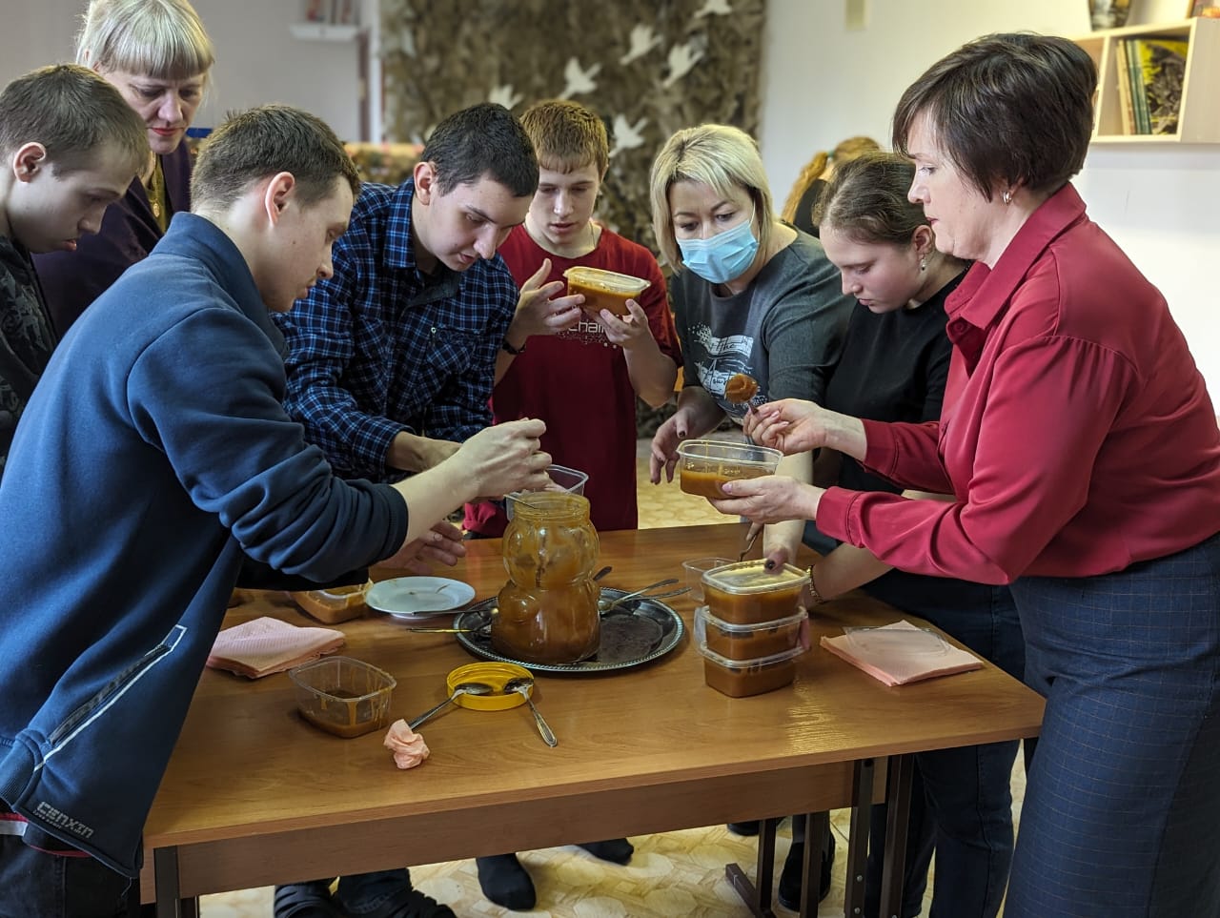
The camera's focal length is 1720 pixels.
Query: distance from camera to the plastic container with caramel near (753, 592) (metres)? Return JSON.
Result: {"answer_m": 2.5}
Query: Of the woman wearing blue face mask near (741, 320) and the pink paper napkin near (901, 653), name the bigger one. Return JSON.
Result: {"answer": "woman wearing blue face mask"}
Query: How far are the woman wearing blue face mask near (741, 320) and the plastic container with caramel near (753, 592) from each other (metres)? Return JSON.
Result: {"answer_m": 0.9}
